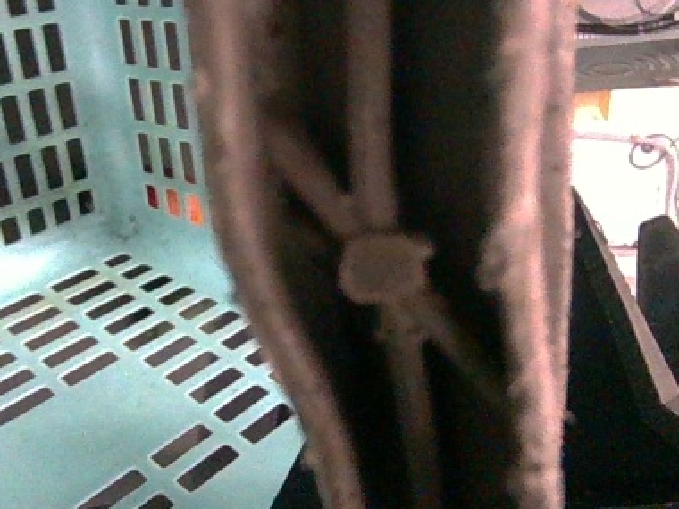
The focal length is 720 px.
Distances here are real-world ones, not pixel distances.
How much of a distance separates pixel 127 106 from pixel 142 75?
0.70 inches

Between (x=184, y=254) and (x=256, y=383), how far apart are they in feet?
0.309

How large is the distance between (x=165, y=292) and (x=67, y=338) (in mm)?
48

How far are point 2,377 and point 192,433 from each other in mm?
85

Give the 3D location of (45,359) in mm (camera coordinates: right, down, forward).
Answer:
(-122, 44, 291)

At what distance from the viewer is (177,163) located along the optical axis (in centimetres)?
33.2

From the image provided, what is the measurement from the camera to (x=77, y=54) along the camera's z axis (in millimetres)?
314

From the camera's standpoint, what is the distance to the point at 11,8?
28.8cm

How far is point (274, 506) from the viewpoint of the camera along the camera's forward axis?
7.8cm

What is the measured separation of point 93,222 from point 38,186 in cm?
3.5

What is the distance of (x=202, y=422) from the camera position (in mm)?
264

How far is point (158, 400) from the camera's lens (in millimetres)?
274

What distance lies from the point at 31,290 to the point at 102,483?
12.5 centimetres

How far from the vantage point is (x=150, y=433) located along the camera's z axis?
260 mm

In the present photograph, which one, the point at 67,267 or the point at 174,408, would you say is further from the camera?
the point at 67,267

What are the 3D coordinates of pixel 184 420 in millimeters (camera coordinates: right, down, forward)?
(-58, 62, 265)

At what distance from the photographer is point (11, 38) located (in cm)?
29.3

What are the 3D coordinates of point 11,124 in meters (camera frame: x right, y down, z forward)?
(-0.142, -0.057, 0.305)

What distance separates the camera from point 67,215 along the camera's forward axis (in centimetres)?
33.8
